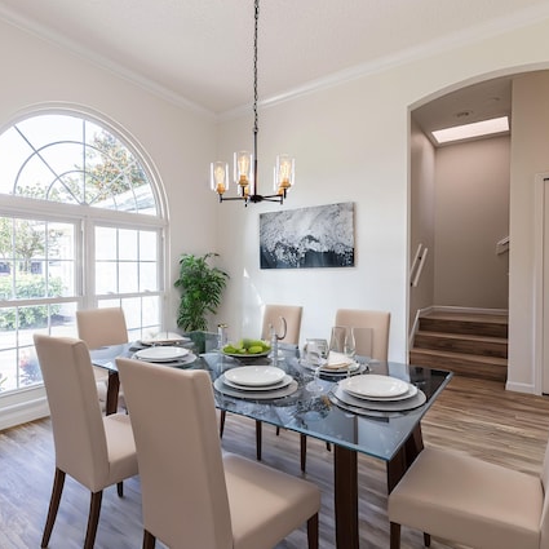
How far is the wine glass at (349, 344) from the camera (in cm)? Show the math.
Edges: (349, 327), (348, 357)
Actual span ~ 14.6 cm
Apparent span = sqrt((349 - 348)**2 + (357 - 327)**2) = 30 px
Focal length ~ 380 px
Distance = focal length * actual span / apparent span = 380 * 14.6 / 30 = 184.9 cm
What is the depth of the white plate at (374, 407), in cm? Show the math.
Edges: (329, 398), (426, 402)
Actual span ~ 37.5 cm
Apparent span = sqrt((426 - 329)**2 + (402 - 398)**2) = 97 px
Distance = focal length * actual span / apparent span = 380 * 37.5 / 97 = 146.9 cm
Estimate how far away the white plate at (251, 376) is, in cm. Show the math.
Edges: (222, 375), (287, 375)
Actual span ~ 29.6 cm
Apparent span = 287 - 222 = 65 px
Distance = focal length * actual span / apparent span = 380 * 29.6 / 65 = 173.0 cm
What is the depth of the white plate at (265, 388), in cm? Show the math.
Edges: (222, 384), (293, 382)
Actual span ~ 30.4 cm
Apparent span = sqrt((293 - 222)**2 + (384 - 382)**2) = 71 px
Distance = focal length * actual span / apparent span = 380 * 30.4 / 71 = 162.7 cm
